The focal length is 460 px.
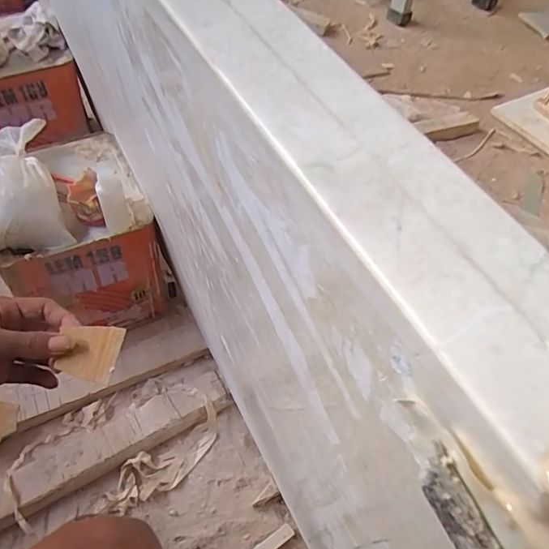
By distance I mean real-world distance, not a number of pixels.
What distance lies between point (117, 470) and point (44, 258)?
0.343 metres

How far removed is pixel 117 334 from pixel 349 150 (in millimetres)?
273

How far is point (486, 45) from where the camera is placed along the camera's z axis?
189.7cm

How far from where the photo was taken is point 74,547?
0.266m

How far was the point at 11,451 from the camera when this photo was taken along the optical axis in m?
0.693

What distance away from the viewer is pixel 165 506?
0.667 metres

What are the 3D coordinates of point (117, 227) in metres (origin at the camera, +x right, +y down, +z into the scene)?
(-0.229, -0.068, 0.652)

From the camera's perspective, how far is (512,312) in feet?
0.330

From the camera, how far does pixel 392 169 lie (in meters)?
0.123

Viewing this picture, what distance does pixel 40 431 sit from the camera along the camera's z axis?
0.714m

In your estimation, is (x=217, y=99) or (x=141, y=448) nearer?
(x=217, y=99)

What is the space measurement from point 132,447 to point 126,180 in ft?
1.404

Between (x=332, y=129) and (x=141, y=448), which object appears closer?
(x=332, y=129)

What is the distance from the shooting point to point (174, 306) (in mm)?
914

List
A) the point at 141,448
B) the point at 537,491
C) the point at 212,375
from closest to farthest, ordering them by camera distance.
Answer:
the point at 537,491
the point at 141,448
the point at 212,375

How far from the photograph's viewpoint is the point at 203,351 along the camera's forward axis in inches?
32.62

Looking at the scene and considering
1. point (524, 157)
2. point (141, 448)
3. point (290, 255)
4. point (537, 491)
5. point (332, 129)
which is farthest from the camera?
point (524, 157)

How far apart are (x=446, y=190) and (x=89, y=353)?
300 millimetres

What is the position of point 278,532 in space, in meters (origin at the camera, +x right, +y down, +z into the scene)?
(0.006, 0.384, 0.657)

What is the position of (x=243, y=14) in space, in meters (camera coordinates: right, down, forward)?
(-0.012, -0.092, 0.169)

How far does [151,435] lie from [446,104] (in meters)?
1.387

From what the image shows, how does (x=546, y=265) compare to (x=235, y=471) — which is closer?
(x=546, y=265)

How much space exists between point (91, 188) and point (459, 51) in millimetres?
1636
